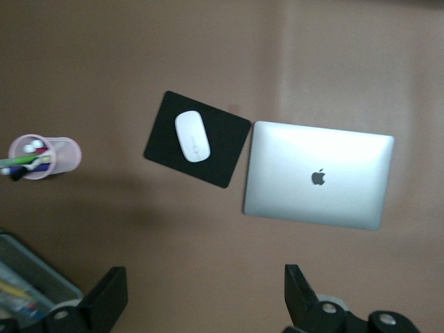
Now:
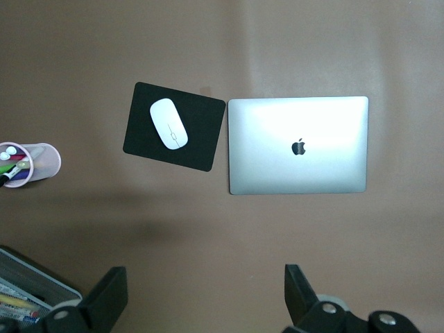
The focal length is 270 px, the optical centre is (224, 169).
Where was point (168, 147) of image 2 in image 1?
[188, 159]
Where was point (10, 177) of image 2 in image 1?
[30, 169]
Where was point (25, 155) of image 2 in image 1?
[47, 149]
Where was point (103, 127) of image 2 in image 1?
[127, 130]
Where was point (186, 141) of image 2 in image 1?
[207, 156]
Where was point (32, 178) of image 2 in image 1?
[52, 172]
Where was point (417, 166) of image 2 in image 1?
[435, 213]
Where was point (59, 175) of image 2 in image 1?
[77, 171]
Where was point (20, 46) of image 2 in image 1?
[58, 41]
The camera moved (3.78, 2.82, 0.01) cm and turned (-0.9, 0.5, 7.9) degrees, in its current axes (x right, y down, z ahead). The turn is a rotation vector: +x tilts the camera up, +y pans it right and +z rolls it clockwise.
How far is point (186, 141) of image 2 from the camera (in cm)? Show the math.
In image 1: (207, 156)
Lens distortion: small
With the camera's turn undone = (207, 156) rotated by (0.9, -0.5, -7.9) degrees = (203, 154)
Shift in x = 203 - 186 = 17 px
Pixels from centre = 203 - 224 = -21 px
Depth = (focal length × move right - pixels from centre × move ahead) / shift = (270 × 3.78 - (-21) × 0.01) / 17 = (1020.6 - (-0.21)) / 17 = 1020.81 / 17 = 60.0 cm
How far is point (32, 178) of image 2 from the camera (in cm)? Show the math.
In image 1: (52, 172)
Lens distortion: small
With the camera's turn undone = (52, 172) rotated by (0.9, -0.5, -7.9) degrees = (51, 192)
Shift in x = 51 - 32 = 19 px
Pixels from centre = 51 - 224 = -173 px
Depth = (focal length × move right - pixels from centre × move ahead) / shift = (270 × 3.78 - (-173) × 0.01) / 19 = (1020.6 - (-1.73)) / 19 = 1022.33 / 19 = 53.8 cm
